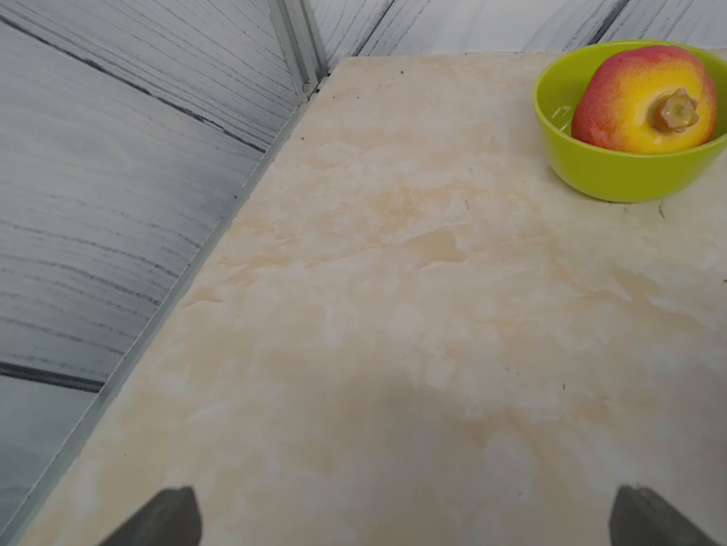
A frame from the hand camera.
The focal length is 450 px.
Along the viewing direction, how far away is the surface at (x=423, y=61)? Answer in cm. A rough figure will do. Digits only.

39

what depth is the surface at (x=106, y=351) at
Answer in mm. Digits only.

317

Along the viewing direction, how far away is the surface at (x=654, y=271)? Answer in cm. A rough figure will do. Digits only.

22

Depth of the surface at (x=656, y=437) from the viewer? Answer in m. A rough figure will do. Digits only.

0.18

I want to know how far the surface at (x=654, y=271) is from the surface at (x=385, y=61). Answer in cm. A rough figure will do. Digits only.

29

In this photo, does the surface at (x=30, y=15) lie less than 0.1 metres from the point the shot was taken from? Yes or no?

No

